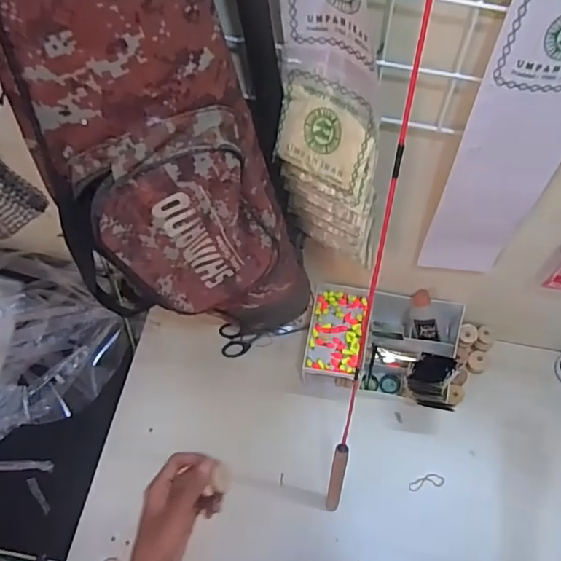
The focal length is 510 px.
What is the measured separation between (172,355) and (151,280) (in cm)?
36.3

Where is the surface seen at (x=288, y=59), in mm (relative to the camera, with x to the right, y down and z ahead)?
(9, -177, 460)

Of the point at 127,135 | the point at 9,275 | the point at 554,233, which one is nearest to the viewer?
the point at 127,135

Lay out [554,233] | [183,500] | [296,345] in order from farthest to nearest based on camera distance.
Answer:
[296,345] > [554,233] > [183,500]

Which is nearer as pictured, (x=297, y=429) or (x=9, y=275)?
(x=297, y=429)

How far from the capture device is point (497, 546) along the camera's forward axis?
2.198 feet

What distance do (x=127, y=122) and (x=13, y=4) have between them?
0.305 ft

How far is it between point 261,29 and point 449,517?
66.3 centimetres

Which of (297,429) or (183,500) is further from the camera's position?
(297,429)

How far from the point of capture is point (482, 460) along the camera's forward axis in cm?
73.6

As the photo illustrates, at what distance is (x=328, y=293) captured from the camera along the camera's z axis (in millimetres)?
796

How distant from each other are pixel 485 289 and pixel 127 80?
56.2 centimetres

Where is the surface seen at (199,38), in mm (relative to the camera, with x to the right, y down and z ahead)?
(-53, -159, 384)

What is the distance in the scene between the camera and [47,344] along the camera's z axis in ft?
2.77

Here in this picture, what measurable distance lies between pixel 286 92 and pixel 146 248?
0.19m

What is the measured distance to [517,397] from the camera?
78.0 centimetres

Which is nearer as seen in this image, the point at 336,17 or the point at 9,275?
the point at 336,17

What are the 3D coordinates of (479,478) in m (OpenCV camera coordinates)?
(0.306, 0.306, 0.723)

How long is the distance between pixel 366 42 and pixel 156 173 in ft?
0.62

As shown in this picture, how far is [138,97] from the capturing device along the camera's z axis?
1.303 feet

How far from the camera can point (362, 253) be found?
0.60 m

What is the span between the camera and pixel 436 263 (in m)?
0.67

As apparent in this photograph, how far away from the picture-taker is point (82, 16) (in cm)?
34.8
